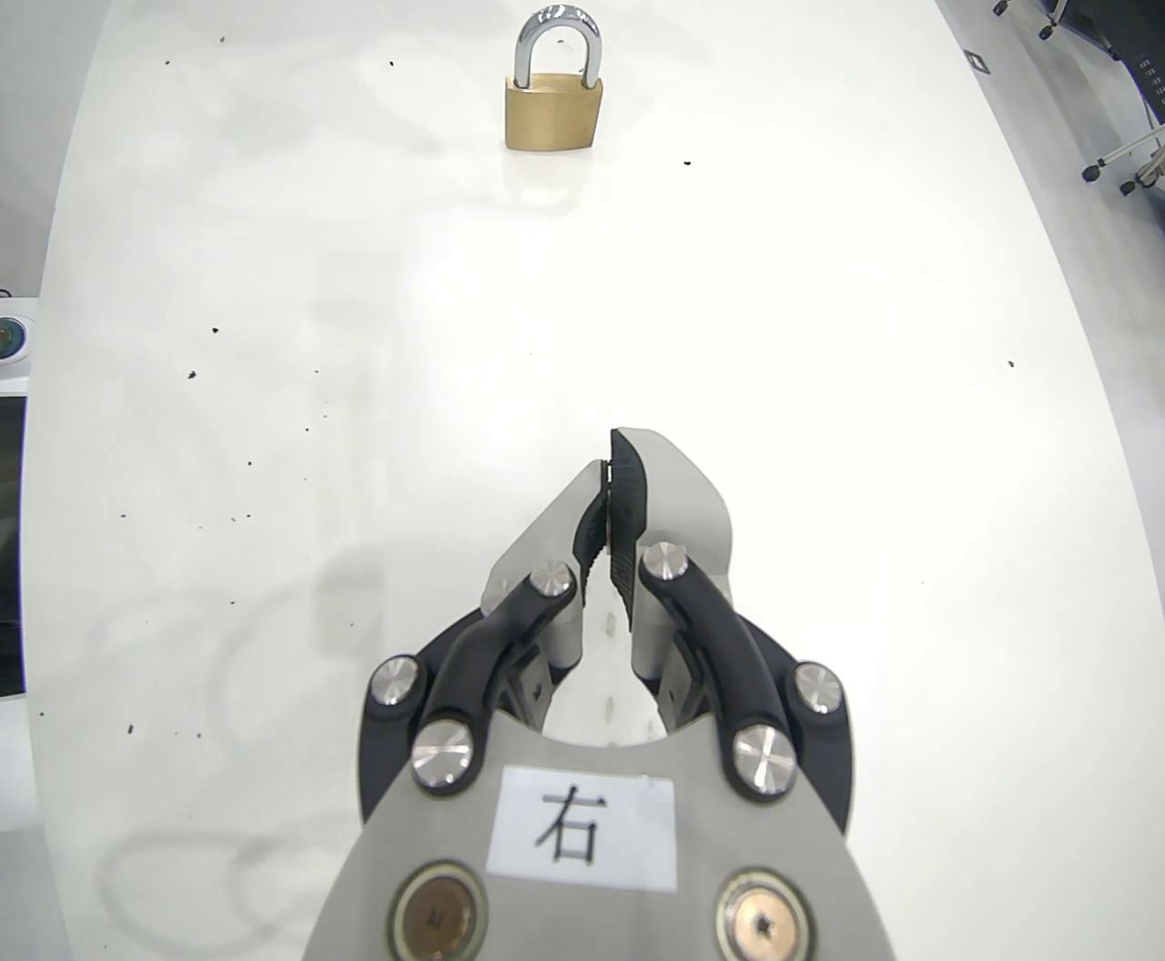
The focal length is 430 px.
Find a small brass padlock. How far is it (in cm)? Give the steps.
Pixel: (555, 103)
Edges: (507, 78), (600, 78)
Apparent size = 600 - 507 = 93 px
Actual size ≈ 4.3 cm
Distance from the camera = focal length · actual size / apparent size = 430 · 4.3 / 93 = 19.9 cm
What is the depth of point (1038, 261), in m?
0.280
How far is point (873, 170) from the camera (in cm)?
26.5
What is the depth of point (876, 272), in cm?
24.6
